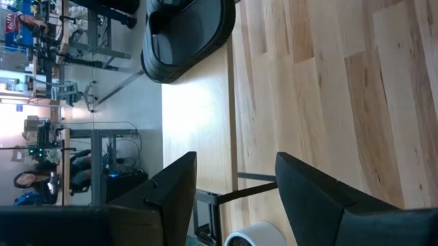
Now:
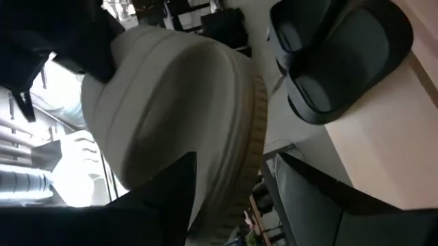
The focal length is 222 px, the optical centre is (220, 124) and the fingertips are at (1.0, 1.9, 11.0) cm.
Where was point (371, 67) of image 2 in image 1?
[206, 36]
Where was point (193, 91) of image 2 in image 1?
out of view
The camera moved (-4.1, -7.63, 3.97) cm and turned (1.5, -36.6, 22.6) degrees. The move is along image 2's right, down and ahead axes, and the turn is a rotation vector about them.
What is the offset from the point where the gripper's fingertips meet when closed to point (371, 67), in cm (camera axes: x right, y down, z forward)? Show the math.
In image 1: (206, 36)
Lens distortion: small
Without the rotation = (206, 36) rotated by (-1.5, 36.6, -22.6) degrees = (319, 15)
Parallax in x = 319 - 371 = -52 px
Pixels from centre = 319 - 220 = 99 px
Depth = (focal length * move right - pixels from centre * move ahead) / parallax = (222 * (-4.1) - 99 * 3.97) / (-52) = (-910.2 - 393.03) / (-52) = -1303.23 / (-52) = 25.1 cm
Right of the camera: about 17.3 cm
Down from the camera: about -6.5 cm
Offset = (right, down, depth) - fingertips = (17.3, -6.5, 25.1) - (1.0, 1.9, 11.0) = (16.3, -8.4, 14.1) cm
Between the fingers? no
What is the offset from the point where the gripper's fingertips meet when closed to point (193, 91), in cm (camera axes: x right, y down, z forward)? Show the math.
In image 1: out of view, so can't triangulate
Estimated depth: about 13.4 cm
Right of the camera = (x - centre x) * depth / focal length = (193 - 220) * 13.4 / 222 = -1.6 cm
Down from the camera = (y - centre y) * depth / focal length = (91 - 124) * 13.4 / 222 = -2.0 cm
Offset = (right, down, depth) - fingertips = (-1.6, -2.0, 13.4) - (1.0, 1.9, 11.0) = (-2.6, -3.9, 2.4) cm
Between the fingers? no
